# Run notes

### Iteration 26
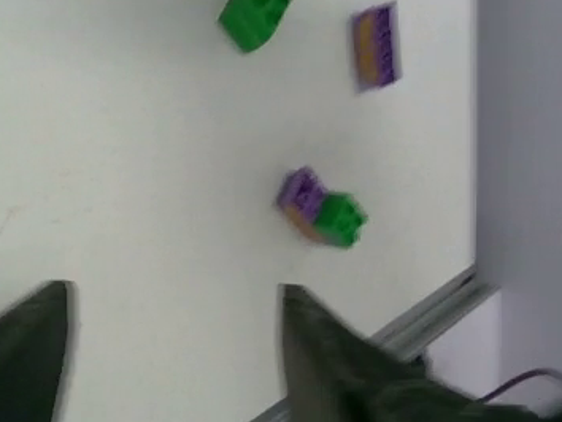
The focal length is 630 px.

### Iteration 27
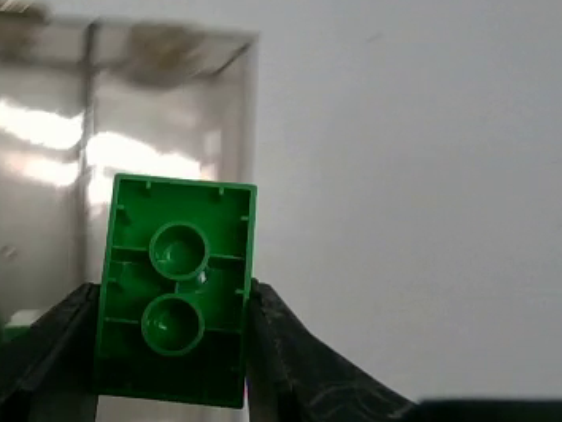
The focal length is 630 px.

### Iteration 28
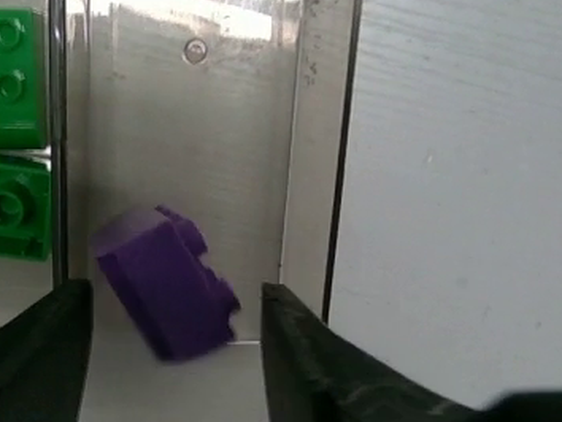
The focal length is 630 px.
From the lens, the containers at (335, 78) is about 9.1 inches away.
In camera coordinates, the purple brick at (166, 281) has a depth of 7.0 inches.
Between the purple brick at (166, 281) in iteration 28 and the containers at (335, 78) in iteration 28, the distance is 4.0 inches.
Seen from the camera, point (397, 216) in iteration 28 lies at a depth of 9.9 inches.
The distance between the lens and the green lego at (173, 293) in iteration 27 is 4.9 inches.
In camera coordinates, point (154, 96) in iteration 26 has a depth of 14.5 inches.
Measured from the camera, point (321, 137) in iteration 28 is 9.3 inches away.
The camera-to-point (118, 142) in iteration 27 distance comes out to 14.2 inches.
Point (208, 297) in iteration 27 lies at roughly 5.2 inches from the camera.
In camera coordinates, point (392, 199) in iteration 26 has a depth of 23.8 inches.
